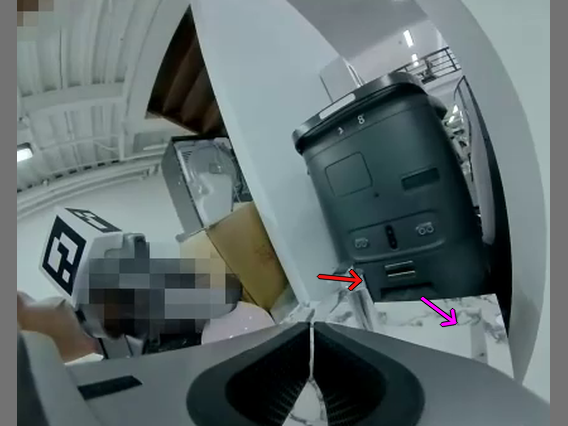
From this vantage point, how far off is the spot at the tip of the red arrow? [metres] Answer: 0.292 meters
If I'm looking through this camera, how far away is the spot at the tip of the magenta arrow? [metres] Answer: 0.214 meters
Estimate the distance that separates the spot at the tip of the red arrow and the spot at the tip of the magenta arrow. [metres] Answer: 0.192 meters
